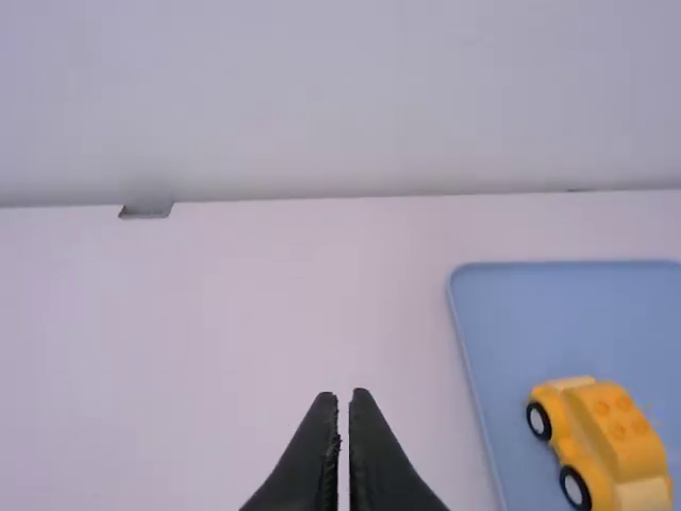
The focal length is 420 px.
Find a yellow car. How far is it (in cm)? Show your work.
Location: (619, 431)
Endpoints: (559, 471), (650, 424)
Apparent size = √((650 − 559)² + (471 − 424)²) = 102 px
Actual size ≈ 6.7 cm
Distance = focal length × actual size ÷ apparent size = 420 × 6.7 ÷ 102 = 27.6 cm
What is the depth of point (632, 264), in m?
0.451
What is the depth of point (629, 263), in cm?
45.2
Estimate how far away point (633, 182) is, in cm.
57.1
